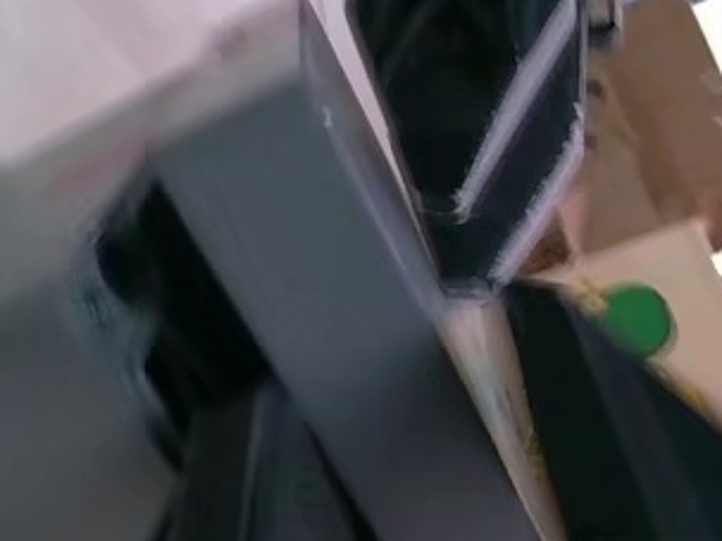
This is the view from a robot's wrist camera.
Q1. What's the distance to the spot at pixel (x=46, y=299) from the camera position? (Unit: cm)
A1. 8.4

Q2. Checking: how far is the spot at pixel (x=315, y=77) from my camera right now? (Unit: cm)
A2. 9.1

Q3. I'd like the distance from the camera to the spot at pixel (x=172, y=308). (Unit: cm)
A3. 9.4

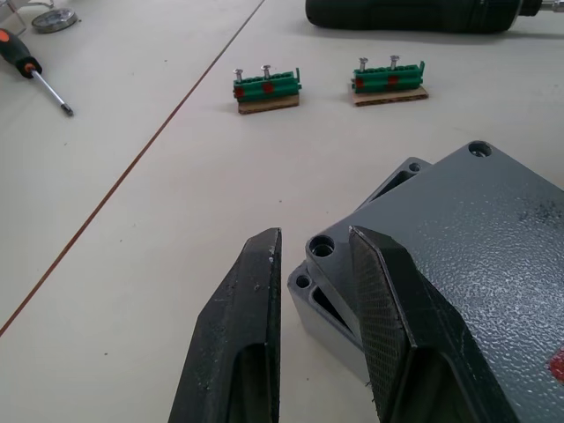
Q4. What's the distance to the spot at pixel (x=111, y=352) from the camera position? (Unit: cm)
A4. 15.4

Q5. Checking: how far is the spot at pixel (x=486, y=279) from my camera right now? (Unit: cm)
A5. 9.8

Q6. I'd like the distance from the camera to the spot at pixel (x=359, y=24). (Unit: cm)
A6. 30.4

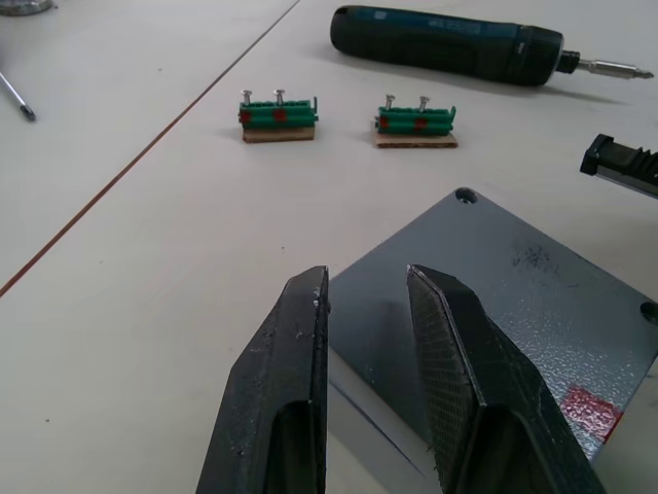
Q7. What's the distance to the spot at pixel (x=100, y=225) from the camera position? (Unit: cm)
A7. 20.2

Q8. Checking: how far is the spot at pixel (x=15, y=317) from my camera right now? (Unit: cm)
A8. 16.8

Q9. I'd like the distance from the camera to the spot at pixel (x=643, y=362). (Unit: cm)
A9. 10.3

